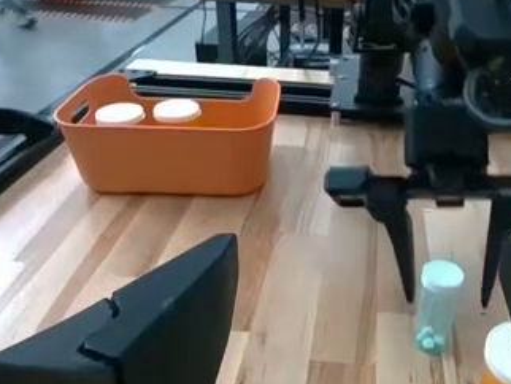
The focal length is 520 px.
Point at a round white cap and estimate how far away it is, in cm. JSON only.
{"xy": [176, 110], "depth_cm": 52.1}
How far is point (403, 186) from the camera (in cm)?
36.4
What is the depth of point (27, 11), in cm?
391.4
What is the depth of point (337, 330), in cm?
35.8
